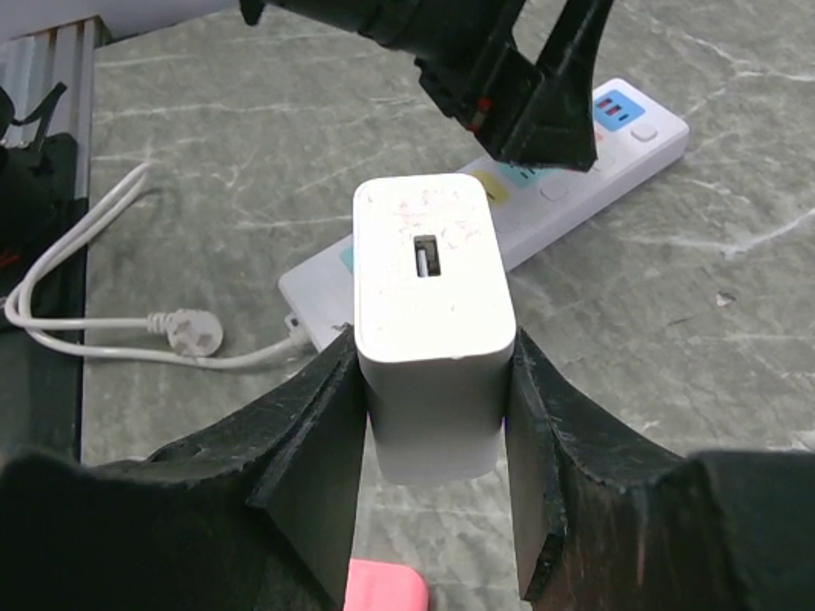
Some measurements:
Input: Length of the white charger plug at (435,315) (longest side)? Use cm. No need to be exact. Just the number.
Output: 8
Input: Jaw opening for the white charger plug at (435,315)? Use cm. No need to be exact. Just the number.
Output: 3
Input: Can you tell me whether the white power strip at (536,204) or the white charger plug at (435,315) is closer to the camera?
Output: white charger plug
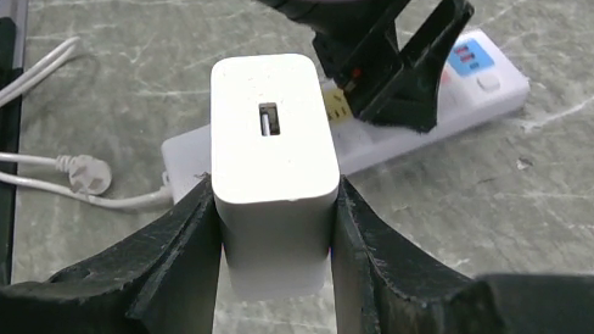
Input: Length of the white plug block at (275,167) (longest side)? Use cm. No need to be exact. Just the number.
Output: 8
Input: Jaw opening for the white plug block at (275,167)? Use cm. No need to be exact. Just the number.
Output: 3
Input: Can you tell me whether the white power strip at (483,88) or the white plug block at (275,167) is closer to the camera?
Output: white plug block
